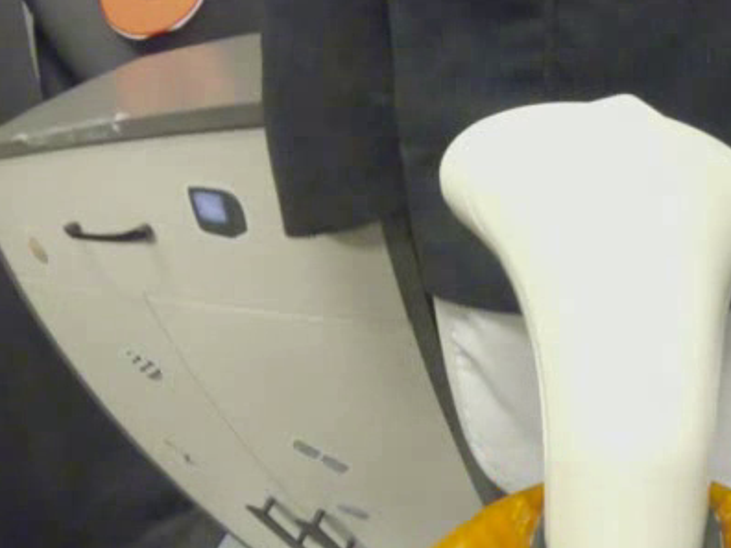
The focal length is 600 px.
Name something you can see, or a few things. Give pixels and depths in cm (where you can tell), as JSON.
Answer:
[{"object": "white garment steamer", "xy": [610, 351]}, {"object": "grey cabinet", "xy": [213, 314], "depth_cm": 48.5}]

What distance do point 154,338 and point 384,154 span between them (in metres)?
0.359

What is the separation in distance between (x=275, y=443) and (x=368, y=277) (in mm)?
324

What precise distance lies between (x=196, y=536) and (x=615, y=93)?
1.718 m

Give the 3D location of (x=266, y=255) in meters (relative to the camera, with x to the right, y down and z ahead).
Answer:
(-0.070, -0.013, 0.412)

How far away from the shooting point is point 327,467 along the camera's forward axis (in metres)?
0.628

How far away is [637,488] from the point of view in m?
0.101

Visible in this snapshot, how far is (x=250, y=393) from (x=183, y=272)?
0.539ft

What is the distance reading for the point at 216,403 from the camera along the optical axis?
60.0 cm

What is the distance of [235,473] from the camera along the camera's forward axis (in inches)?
28.71

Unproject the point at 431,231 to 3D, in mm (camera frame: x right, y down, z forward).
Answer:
(33, -25, 303)

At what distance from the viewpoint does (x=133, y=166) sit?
1.345ft

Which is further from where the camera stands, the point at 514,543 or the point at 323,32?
the point at 323,32

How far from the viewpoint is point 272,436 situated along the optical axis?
2.015 feet

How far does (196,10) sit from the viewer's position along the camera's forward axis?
84.2cm

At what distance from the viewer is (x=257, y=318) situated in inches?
18.42

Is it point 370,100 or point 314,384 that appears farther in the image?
point 314,384

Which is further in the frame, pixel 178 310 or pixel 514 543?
pixel 178 310
